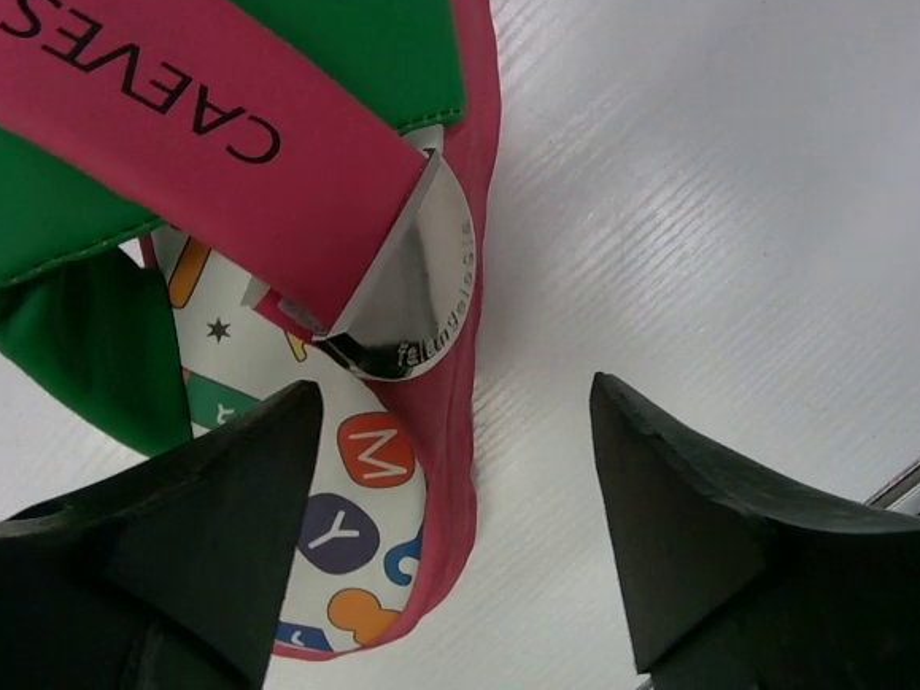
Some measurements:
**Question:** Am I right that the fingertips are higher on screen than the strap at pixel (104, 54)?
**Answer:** No.

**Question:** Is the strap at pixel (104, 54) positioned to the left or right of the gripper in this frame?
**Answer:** For alignment with the strap at pixel (104, 54), the direction of travel is left.

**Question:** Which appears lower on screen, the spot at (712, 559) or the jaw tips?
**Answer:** The spot at (712, 559) is lower in the image.

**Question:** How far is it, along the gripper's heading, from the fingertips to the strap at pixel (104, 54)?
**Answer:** Along the gripper's pointing direction, the strap at pixel (104, 54) lies ahead of the fingertips by 0.020 m.

